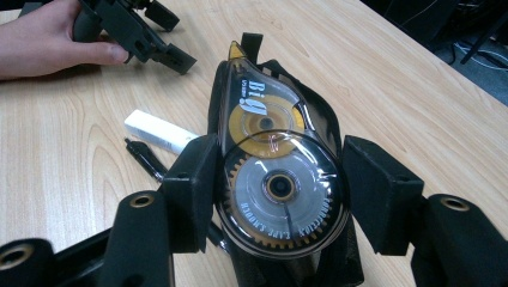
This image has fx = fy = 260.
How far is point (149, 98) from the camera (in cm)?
28.6
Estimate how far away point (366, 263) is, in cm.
20.7
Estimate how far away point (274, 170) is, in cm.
8.8
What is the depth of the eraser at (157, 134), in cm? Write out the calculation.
Actual size ≈ 2.2 cm
Opposite edges: (154, 143), (164, 121)
Apparent size = √((164 - 154)² + (143 - 121)²) = 24 px
Depth = focal length × actual size / apparent size = 260 × 2.2 / 24 = 23.8 cm
